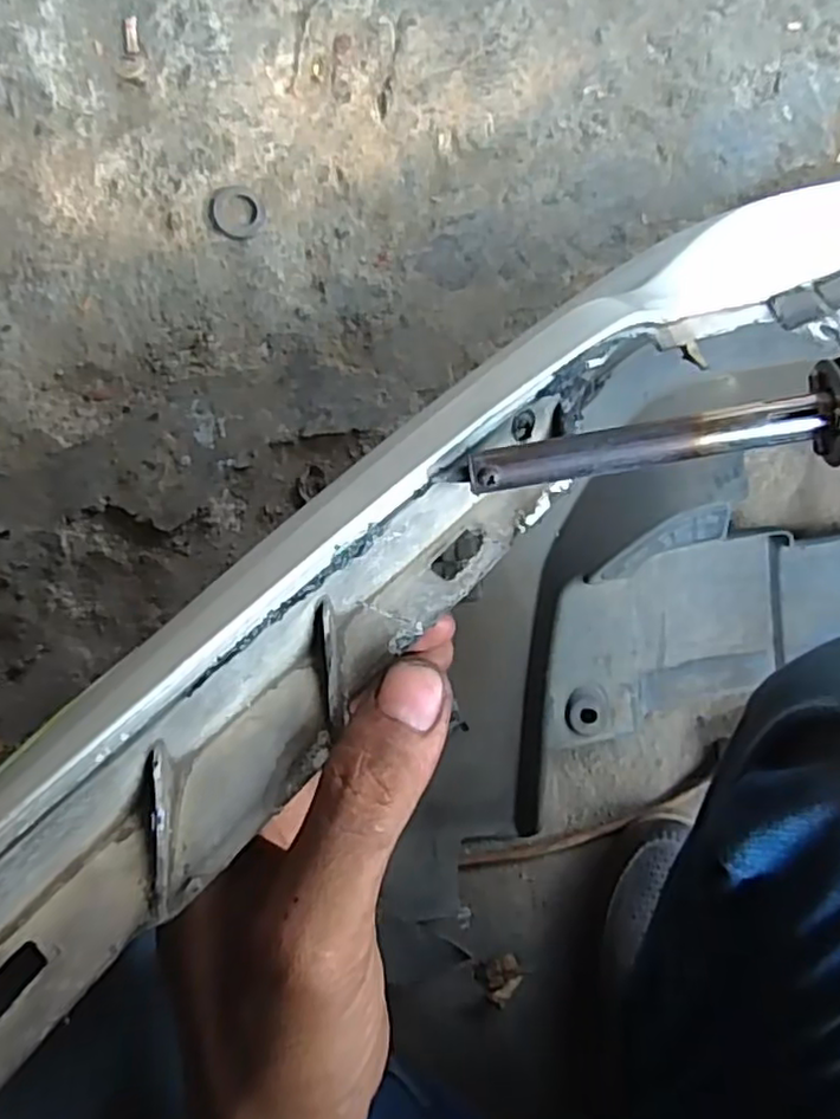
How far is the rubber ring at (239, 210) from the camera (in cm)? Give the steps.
Edges: (208, 213), (264, 213)
Actual size: about 4.8 cm
Apparent size = 264 - 208 = 56 px
Focal length: about 760 px
Depth = focal length * actual size / apparent size = 760 * 4.8 / 56 = 65.1 cm
